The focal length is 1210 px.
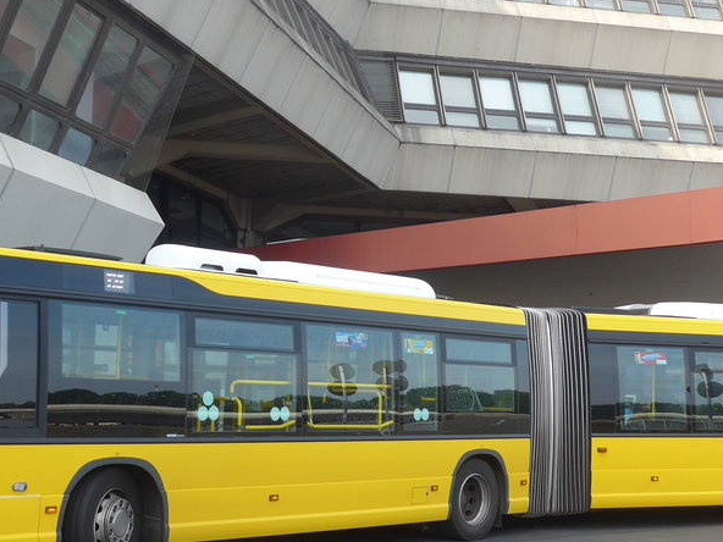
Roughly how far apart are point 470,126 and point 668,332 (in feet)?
47.2

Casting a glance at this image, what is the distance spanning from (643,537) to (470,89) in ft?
57.4

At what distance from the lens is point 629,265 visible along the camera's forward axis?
24.7m

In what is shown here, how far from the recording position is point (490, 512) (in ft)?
46.0

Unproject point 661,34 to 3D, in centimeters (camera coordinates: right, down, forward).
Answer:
(759, -600, 3112)

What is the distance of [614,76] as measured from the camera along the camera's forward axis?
31.1 meters

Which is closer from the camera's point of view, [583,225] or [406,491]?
[406,491]

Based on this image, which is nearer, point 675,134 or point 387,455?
point 387,455

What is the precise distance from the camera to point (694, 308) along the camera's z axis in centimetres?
1658

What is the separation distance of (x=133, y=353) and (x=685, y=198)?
573 inches

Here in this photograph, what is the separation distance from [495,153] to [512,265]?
11.3 ft

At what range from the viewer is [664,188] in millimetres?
29538

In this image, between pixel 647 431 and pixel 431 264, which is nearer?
pixel 647 431

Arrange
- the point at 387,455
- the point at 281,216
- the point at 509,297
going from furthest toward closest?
1. the point at 281,216
2. the point at 509,297
3. the point at 387,455

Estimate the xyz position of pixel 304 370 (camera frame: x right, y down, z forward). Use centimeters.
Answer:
(-57, 98, 1202)

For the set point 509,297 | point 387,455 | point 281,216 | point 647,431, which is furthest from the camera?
point 281,216

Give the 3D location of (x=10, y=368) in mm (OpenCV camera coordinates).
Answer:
(-2788, 771, 9506)

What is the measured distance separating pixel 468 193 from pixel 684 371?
1365 cm

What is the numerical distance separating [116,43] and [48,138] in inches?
70.1

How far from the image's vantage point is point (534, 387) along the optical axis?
14594mm

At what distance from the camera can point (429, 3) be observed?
99.0 feet

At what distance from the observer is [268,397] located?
11.6 meters

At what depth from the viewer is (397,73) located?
1174 inches
